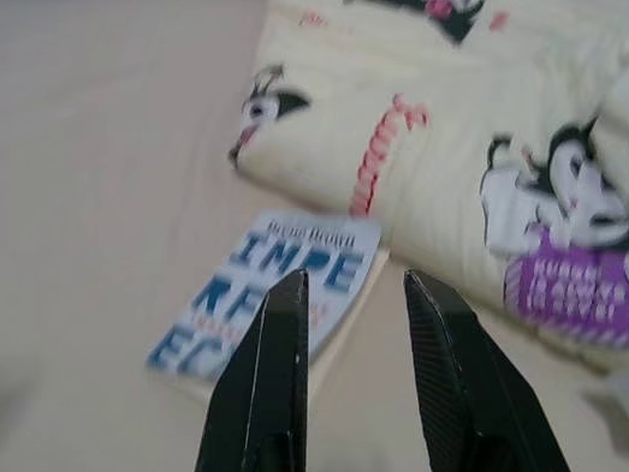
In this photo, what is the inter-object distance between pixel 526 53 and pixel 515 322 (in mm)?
402

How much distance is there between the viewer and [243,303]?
450 millimetres

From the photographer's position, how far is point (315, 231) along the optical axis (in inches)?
19.49

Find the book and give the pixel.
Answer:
(243, 294)

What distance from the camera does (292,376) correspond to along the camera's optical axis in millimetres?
75

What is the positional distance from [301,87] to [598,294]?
40.0cm

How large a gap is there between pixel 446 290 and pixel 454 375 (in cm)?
2.4

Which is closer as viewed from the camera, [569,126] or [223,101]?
[569,126]

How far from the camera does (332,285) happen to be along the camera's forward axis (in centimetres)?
44.1

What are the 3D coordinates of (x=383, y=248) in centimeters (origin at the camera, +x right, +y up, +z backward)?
(6.7, -1.2, -48.6)

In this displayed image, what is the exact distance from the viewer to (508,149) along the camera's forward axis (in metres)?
0.455

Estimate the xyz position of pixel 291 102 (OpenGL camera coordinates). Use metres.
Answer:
(-0.027, 0.159, -0.582)

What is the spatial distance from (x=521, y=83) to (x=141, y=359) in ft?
1.526

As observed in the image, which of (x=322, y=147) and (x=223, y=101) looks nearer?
(x=322, y=147)

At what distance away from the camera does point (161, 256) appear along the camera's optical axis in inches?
20.14

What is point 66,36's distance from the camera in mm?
839

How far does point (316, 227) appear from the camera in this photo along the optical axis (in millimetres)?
497
